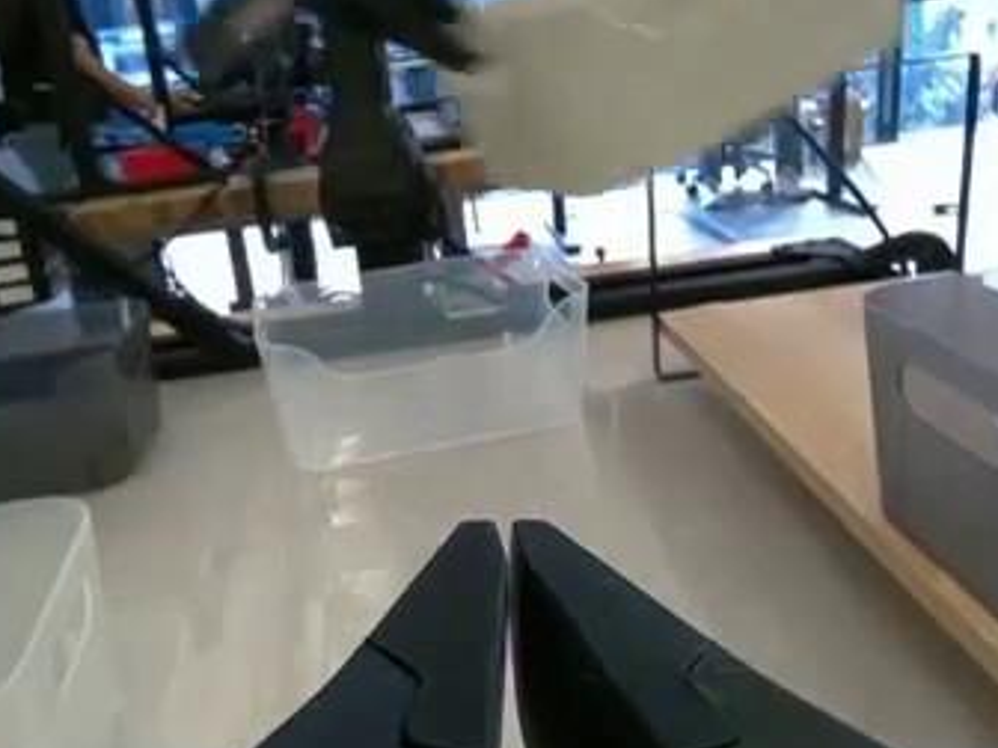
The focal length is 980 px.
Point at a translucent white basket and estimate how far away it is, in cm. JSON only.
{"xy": [381, 399], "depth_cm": 57.6}
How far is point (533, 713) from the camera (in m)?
0.094
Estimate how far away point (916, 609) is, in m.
0.389
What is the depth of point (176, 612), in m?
0.457
